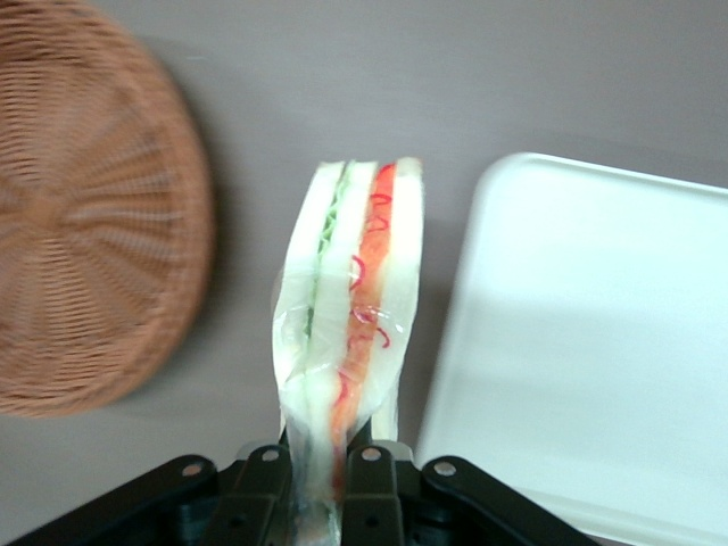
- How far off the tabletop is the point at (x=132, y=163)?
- 0.6 inches
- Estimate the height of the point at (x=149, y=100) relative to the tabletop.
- 2.3 inches
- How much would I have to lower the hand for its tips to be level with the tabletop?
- 6.8 inches
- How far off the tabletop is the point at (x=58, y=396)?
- 2.0 inches
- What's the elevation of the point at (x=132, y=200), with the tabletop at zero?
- 0.6 inches
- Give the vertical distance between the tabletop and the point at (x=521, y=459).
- 0.0 inches
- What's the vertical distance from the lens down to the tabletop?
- 12.8 inches
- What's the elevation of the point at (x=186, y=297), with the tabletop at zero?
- 2.2 inches
